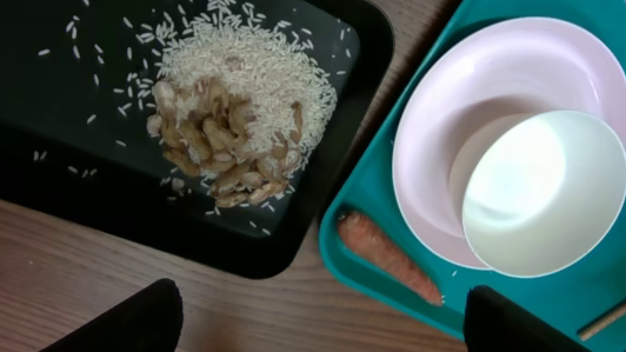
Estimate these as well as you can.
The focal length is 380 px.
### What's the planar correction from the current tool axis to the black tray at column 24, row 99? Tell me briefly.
Translate 185 millimeters left and 6 millimeters up.

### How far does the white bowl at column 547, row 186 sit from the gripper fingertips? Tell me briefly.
It's 265 millimeters.

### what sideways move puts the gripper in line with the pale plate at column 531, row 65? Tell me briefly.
I'd say 147 millimeters right.

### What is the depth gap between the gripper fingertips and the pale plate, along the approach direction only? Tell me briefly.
Around 202 millimeters to go.

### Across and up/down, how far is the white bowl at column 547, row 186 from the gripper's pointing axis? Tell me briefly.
The gripper should go 174 millimeters right and 73 millimeters down.

